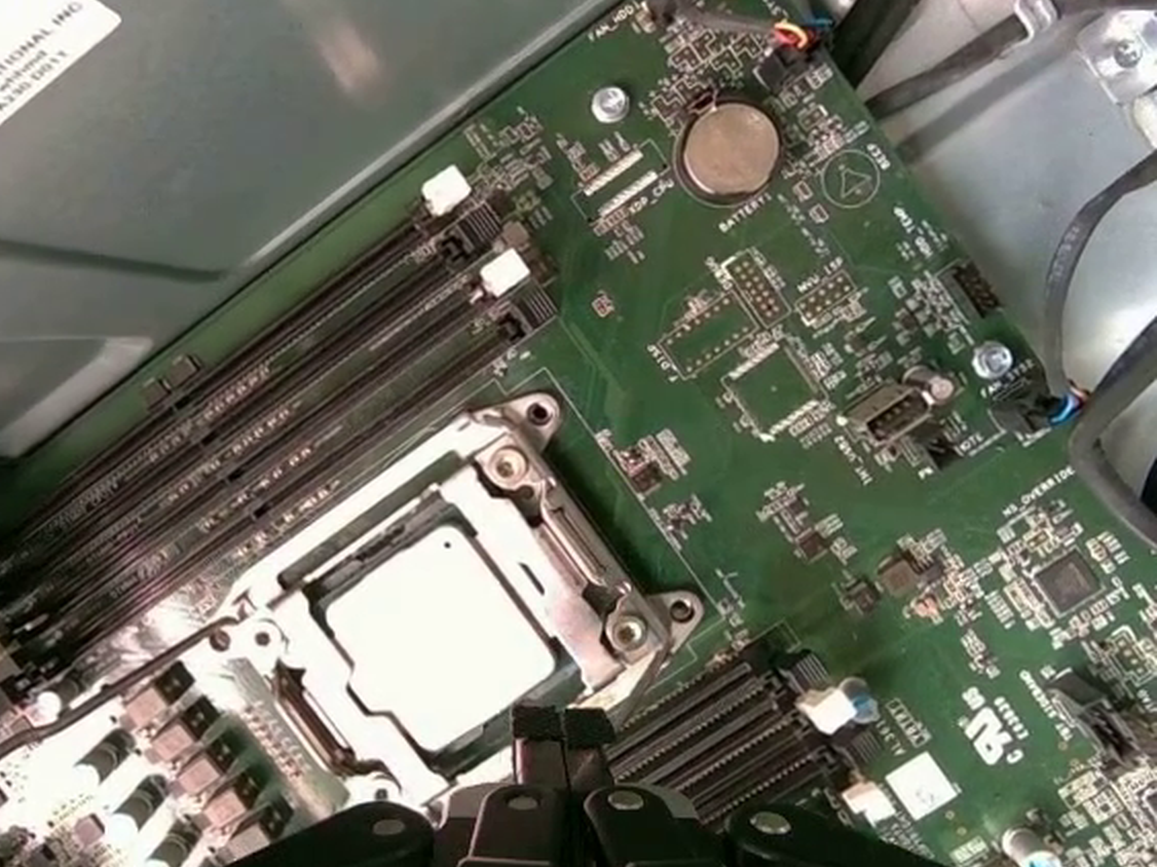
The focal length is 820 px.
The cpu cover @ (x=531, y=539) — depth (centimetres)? 18.0 cm
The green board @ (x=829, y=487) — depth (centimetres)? 18.3 cm
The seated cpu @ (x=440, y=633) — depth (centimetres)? 18.3 cm
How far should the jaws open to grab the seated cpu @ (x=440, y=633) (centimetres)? 4.3 cm
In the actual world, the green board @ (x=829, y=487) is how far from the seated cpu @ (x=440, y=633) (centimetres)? 9.4 cm
